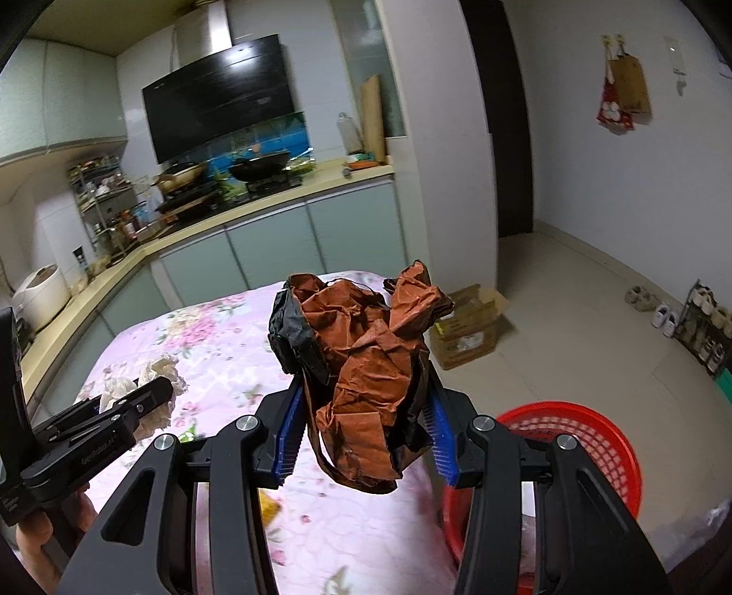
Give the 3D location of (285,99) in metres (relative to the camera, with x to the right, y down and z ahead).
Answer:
(-0.423, -1.046, 1.219)

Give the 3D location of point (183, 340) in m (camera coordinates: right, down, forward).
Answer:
(-0.339, 0.080, 0.455)

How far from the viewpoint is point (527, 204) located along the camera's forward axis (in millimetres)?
2010

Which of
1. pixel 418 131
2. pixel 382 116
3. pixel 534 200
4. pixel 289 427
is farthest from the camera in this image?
pixel 534 200

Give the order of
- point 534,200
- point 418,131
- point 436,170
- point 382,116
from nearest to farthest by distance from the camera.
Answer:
point 418,131 → point 436,170 → point 382,116 → point 534,200

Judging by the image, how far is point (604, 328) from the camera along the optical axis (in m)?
1.069

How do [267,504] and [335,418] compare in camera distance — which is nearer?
[335,418]

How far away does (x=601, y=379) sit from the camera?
863mm

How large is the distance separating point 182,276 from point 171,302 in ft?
0.541

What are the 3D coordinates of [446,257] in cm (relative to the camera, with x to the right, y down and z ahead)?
(30.9, -15.6, 107.6)

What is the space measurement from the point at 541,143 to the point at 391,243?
158.3 cm

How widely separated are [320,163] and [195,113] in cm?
81.1

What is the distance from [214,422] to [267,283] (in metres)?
1.005

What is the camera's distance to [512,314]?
4.387 feet

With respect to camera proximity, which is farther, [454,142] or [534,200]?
[534,200]

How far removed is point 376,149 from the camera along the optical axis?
1.100 m

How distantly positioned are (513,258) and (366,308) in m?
1.992

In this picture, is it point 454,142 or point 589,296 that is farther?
point 589,296

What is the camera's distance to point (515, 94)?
152.6 cm

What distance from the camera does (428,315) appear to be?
0.100 metres

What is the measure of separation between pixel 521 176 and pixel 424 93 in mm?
1553

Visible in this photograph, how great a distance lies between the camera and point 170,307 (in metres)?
1.176

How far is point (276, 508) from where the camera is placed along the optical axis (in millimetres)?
196
